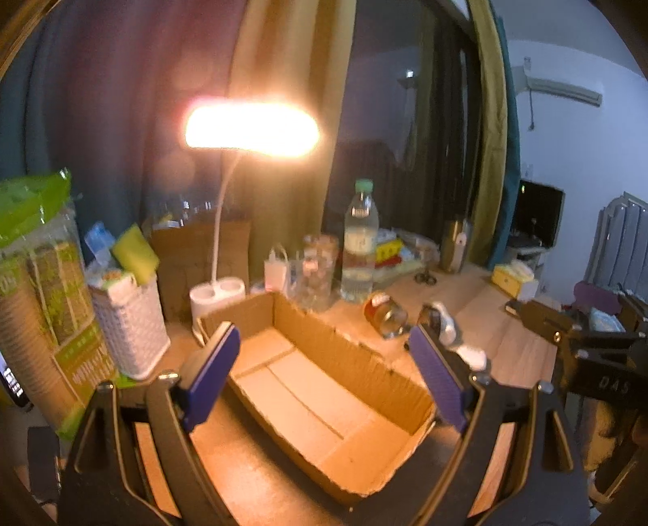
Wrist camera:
1. With respect to the camera, is the white basket near (133, 327) moved farther or closer when it's brought to the white bottle?
Farther
2. What is the camera-frame offset (left/right, up/down, forward/back) of the white bottle near (361, 219) relative to the cardboard box near (345, 417)? (Unit: metres)
Right 0.044 m; up 0.247 m; forward 0.196 m
3. If the cardboard box near (345, 417) were slid to the white basket near (133, 327), which way would it move in the image, down or up?
Up
4. For the white bottle to end up at the white basket near (133, 327), does it shift right or left?
Left
5. Is the width of the white bottle smaller than 0.03 m? Answer yes or no.
No
